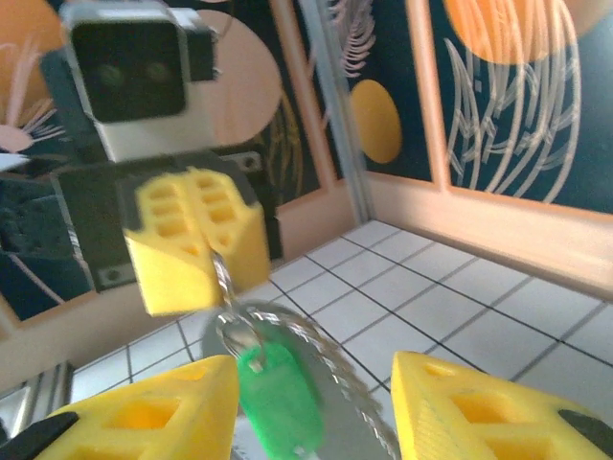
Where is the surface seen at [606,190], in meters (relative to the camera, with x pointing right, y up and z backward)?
(0.373, 0.054, -0.465)

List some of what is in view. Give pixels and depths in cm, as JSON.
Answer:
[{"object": "dangling key", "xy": [279, 393], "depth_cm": 11.9}]

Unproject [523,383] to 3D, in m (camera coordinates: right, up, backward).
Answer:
(0.246, -0.169, -0.424)

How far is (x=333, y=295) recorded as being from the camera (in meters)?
0.68

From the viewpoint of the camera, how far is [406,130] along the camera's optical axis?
2.408 ft

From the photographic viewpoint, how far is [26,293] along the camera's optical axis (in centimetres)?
67.4

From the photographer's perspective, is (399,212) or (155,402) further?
(399,212)

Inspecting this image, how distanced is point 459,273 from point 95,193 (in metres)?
0.59

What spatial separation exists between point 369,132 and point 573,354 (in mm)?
568

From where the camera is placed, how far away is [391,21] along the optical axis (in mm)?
650

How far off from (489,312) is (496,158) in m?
0.24

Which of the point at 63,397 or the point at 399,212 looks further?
the point at 399,212

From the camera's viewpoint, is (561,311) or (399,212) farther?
(399,212)

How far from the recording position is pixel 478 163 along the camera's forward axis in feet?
2.02

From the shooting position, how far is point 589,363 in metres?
0.42

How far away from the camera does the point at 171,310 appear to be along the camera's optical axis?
0.14 m

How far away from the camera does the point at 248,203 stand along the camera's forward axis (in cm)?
15.1

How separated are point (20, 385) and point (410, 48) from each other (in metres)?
0.93
